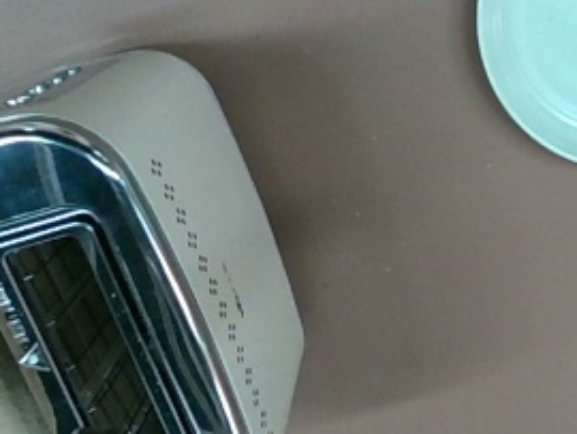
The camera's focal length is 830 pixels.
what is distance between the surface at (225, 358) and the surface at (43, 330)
~83 millimeters
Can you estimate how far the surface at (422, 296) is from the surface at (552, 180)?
~121 millimeters
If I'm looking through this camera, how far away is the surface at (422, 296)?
~578 millimeters
